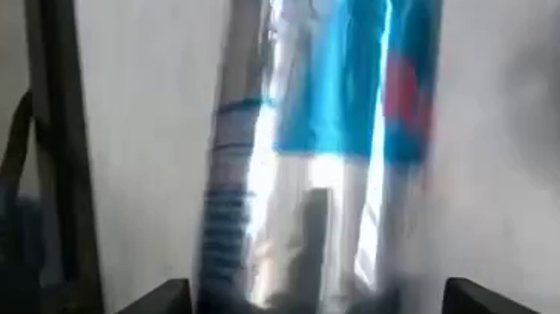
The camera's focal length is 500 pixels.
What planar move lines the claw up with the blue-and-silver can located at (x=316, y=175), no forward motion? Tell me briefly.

0.1 inches left and 1.3 inches up, roughly.

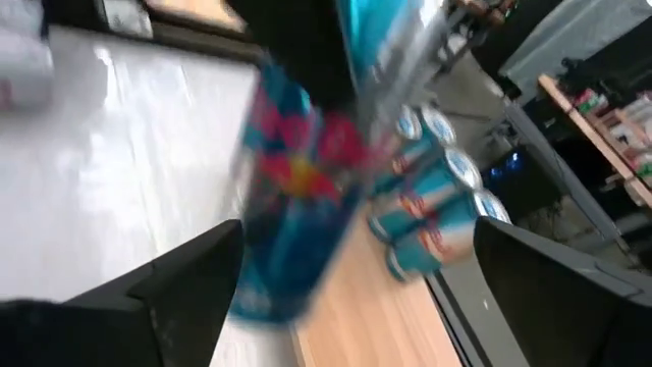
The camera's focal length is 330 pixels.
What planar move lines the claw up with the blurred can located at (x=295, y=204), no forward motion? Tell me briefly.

0.8 inches left and 0.4 inches up, roughly.

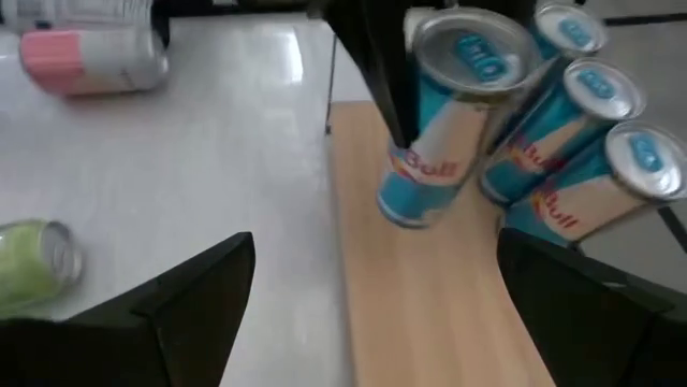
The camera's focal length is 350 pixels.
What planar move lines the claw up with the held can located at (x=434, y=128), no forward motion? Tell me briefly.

1.3 inches right and 1.1 inches up, roughly.

